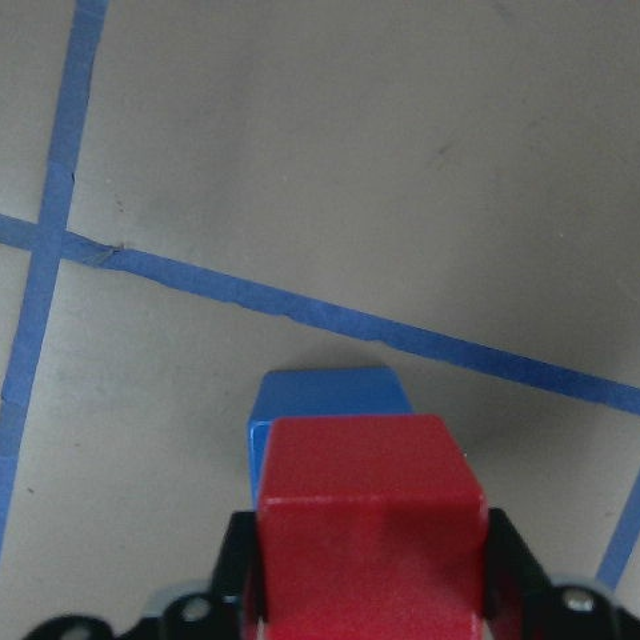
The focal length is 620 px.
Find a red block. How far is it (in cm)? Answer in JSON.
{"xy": [372, 503], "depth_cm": 13.5}
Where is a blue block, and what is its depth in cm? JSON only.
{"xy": [322, 392], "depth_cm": 20.1}
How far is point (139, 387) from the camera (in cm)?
22.7
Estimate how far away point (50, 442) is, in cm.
23.2
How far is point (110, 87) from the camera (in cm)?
20.6
